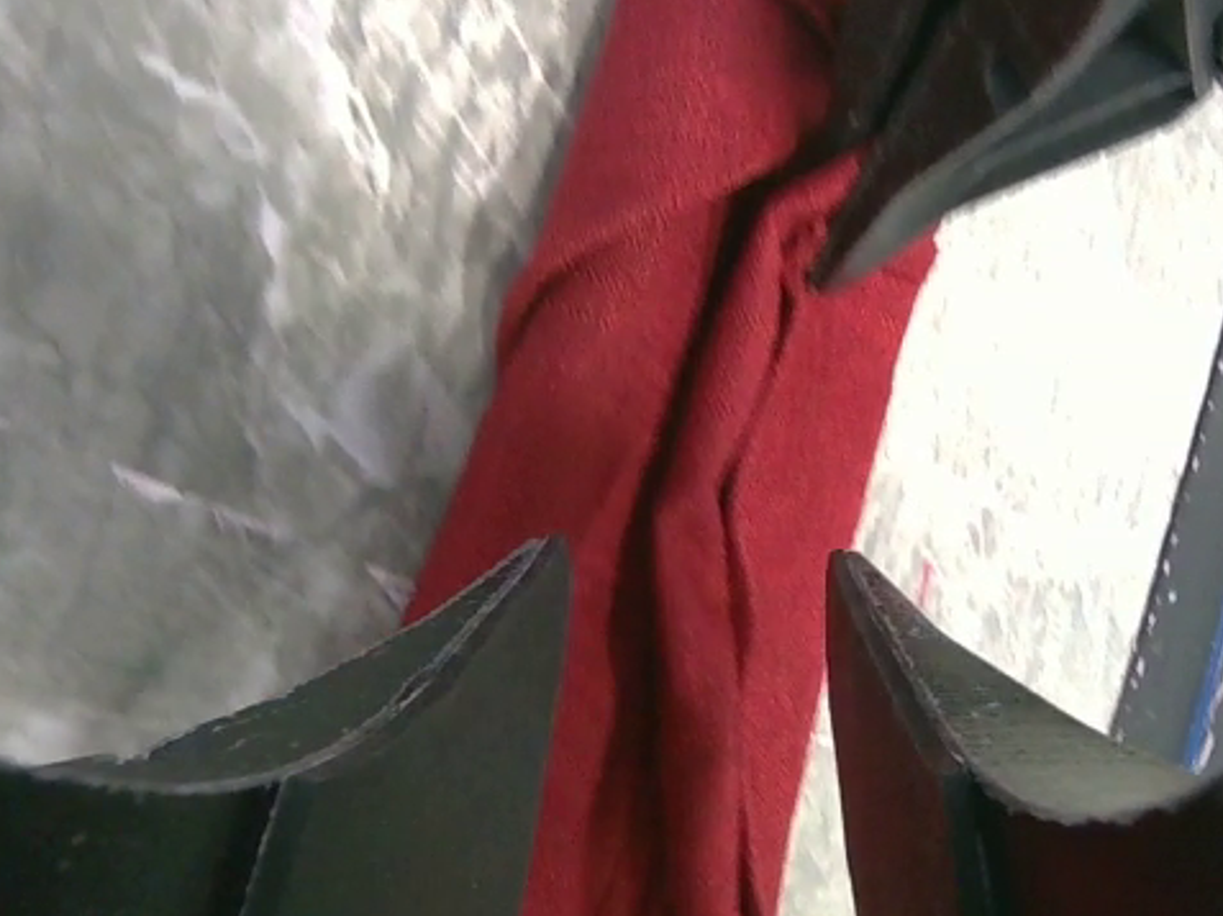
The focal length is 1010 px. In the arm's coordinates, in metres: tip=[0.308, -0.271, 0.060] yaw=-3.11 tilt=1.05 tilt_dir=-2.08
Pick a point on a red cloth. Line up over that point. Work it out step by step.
Red cloth: pixel (690, 406)
Where the gripper would land: (576, 548)
Offset right in the image ~ 0.025 m
Offset up in the image ~ 0.024 m
Image right, in the arm's axes = (cos(yaw), sin(yaw)) = (cos(-3.11), sin(-3.11)) = (-1.000, -0.032)
Image up, in the arm's axes = (-sin(yaw), cos(yaw)) = (0.032, -1.000)
Move = offset right * image right + offset up * image up = 0.025 * (-1.000, -0.032) + 0.024 * (0.032, -1.000) = (-0.024, -0.025) m
Target = tip + move = (0.308, -0.271) + (-0.024, -0.025) = (0.284, -0.296) m
Length of the move = sqrt((-0.024)**2 + (-0.025)**2) = 0.035 m
Lined up to begin with (within 0.02 m)? 0.035 >= 0.02, so no
